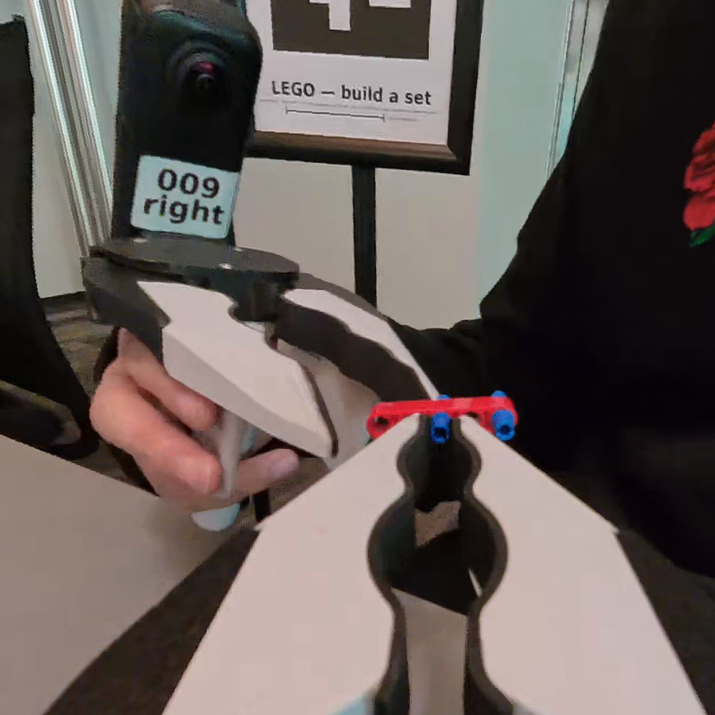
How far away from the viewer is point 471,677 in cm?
6.6

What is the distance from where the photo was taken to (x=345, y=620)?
7.5 cm

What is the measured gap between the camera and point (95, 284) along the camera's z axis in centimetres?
20.6

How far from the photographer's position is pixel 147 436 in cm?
21.5

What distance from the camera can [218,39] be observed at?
0.784 feet

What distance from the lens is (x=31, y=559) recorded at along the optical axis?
0.952 ft

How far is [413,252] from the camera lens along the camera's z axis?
289.0cm

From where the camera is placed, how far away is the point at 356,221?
0.69 meters

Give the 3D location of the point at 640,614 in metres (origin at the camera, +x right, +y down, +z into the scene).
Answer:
(0.039, 0.036, 0.071)

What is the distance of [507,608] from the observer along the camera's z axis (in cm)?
7.4
